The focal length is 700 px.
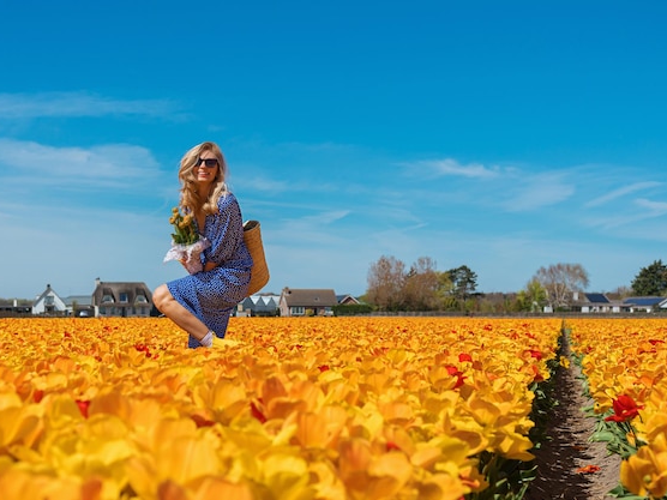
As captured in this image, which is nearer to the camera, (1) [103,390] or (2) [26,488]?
(2) [26,488]

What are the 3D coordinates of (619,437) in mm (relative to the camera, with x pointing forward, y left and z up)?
(4768, -1929, -1263)

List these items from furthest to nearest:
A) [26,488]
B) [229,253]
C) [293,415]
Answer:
1. [229,253]
2. [293,415]
3. [26,488]

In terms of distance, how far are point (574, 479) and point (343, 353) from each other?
10.7 feet

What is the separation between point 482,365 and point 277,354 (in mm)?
1260

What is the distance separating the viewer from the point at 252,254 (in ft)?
22.2

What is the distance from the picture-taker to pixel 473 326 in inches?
528

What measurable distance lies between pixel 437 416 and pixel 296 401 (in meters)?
0.51

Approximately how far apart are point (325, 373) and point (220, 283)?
12.0 feet

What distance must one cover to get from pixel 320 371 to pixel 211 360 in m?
0.58

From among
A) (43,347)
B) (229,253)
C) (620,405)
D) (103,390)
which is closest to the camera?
(103,390)

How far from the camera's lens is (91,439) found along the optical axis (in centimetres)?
145

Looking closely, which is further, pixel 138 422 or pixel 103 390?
pixel 103 390

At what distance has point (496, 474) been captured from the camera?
281cm

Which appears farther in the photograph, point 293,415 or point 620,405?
point 620,405

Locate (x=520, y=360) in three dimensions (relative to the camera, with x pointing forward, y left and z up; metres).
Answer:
(4.70, -1.24, -0.74)

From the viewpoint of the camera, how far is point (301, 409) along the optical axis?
191 cm

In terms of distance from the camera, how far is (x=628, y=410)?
10.6 ft

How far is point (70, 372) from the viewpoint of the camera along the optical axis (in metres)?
2.96

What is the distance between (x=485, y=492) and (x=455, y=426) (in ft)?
2.43

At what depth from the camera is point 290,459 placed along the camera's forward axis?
137 centimetres

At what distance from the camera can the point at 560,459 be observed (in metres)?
7.08

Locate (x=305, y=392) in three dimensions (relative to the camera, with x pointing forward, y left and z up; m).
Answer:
(2.11, 0.08, -0.43)
